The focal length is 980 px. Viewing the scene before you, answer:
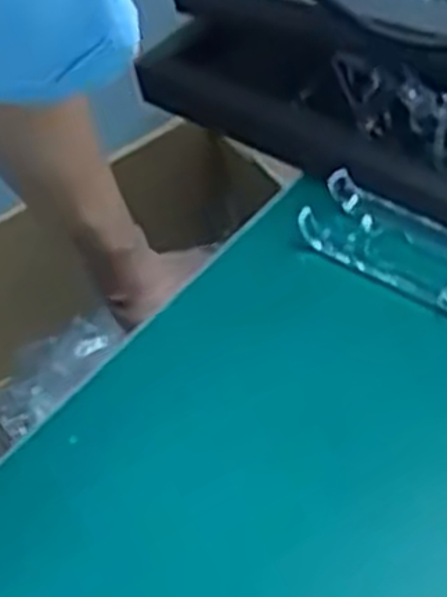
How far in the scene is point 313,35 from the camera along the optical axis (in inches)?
22.28

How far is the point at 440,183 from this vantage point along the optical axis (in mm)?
504

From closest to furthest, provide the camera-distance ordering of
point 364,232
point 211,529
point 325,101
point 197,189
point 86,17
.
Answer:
point 86,17 < point 211,529 < point 364,232 < point 325,101 < point 197,189

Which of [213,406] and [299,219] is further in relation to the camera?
[299,219]

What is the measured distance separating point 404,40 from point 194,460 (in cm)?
24.2

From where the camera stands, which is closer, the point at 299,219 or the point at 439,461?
the point at 439,461

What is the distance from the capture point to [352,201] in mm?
509

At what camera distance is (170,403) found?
44.8cm

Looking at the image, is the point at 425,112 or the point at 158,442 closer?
the point at 158,442

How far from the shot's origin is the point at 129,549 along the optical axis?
409 mm

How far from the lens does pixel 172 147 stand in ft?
3.18

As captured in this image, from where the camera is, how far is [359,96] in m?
0.55

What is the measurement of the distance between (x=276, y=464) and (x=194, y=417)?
0.04 metres

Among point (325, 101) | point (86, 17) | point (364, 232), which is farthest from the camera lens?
point (325, 101)

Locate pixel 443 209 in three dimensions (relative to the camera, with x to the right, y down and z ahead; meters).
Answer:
(0.111, -0.044, 0.497)

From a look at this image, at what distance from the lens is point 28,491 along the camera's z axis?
423 mm

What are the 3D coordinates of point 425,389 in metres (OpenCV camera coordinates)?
(0.094, 0.043, 0.453)

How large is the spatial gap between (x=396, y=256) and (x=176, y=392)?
13.2cm

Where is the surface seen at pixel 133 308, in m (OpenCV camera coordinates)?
(-0.052, 0.006, 0.578)

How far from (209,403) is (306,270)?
0.302ft

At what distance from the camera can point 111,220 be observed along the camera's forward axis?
0.55 m

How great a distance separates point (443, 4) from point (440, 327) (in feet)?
0.51

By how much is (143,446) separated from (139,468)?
0.01 metres
